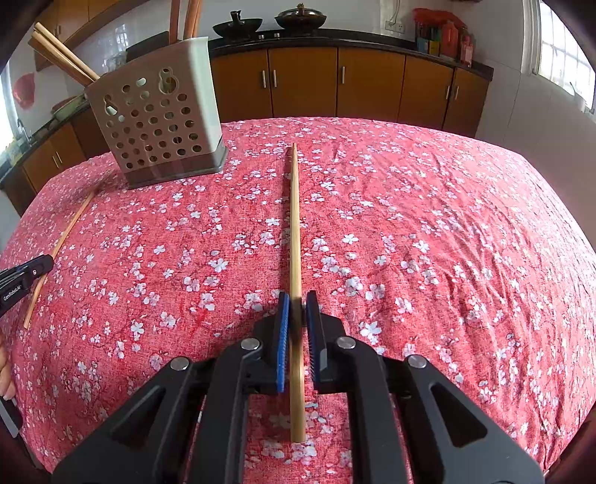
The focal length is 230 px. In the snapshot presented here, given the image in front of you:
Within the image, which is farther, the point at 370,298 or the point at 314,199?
the point at 314,199

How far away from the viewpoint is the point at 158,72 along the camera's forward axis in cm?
13.0

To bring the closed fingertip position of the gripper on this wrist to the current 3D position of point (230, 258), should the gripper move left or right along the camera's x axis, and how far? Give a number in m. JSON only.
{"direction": "left", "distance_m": 0.047}

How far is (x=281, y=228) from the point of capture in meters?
0.169

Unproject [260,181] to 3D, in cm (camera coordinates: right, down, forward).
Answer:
(-3.4, -5.6, 21.0)

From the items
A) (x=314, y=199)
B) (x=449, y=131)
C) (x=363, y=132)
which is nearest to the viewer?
(x=314, y=199)

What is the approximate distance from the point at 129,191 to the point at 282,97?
119.2 centimetres

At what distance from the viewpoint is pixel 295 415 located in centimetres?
8.8

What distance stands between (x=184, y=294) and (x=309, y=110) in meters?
1.352

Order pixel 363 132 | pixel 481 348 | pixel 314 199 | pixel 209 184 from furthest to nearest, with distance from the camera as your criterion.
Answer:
pixel 363 132 > pixel 209 184 > pixel 314 199 > pixel 481 348

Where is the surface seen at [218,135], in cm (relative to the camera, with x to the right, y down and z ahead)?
(-8.5, -11.5, 22.0)

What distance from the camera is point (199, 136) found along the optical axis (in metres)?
0.193

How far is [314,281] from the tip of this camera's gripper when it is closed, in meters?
0.019

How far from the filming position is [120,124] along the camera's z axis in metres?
0.159

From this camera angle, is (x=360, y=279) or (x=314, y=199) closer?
(x=360, y=279)

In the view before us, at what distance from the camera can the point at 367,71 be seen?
1.001 meters

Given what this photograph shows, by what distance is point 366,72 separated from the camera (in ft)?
3.306

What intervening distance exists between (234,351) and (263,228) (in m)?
0.109

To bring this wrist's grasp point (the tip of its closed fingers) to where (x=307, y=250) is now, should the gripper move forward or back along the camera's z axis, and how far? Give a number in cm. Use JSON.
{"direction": "forward", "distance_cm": 2.7}

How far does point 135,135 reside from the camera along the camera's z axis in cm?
17.4

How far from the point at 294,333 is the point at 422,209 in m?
0.152

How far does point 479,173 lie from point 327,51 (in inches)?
45.57

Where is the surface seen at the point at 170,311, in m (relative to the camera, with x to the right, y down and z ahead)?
(-0.081, 0.045, 0.127)

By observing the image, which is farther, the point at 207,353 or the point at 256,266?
the point at 256,266

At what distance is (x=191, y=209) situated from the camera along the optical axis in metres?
0.189

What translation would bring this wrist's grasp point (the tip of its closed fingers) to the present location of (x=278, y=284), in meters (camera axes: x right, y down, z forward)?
(-0.013, -0.011, 0.010)

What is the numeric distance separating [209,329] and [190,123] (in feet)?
0.602
